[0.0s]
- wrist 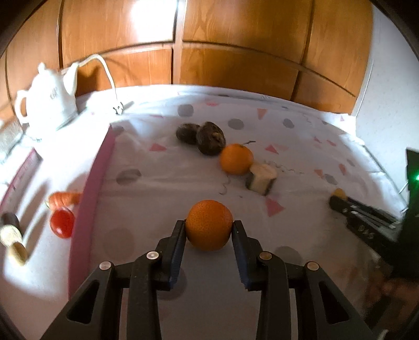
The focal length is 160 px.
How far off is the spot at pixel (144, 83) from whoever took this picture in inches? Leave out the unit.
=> 14.3
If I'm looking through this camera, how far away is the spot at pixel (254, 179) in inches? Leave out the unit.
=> 6.7
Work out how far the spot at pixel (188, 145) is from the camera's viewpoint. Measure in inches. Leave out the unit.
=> 8.8
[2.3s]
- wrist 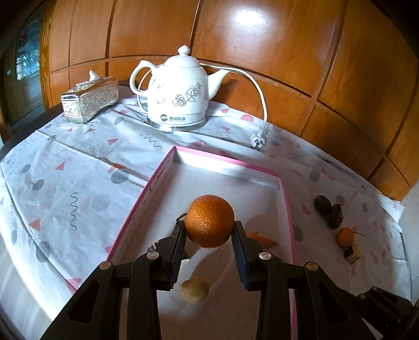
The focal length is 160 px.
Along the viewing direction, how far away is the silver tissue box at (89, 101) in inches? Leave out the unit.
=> 12.1
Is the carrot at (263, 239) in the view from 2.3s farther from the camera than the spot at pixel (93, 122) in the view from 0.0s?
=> no
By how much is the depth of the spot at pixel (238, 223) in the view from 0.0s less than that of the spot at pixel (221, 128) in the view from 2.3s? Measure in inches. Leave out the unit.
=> 11.0
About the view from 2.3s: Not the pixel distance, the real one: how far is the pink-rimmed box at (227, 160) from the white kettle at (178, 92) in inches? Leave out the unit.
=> 7.0
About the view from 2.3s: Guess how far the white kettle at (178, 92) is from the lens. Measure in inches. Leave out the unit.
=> 11.3
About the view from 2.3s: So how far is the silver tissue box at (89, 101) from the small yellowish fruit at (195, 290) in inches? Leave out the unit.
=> 18.9
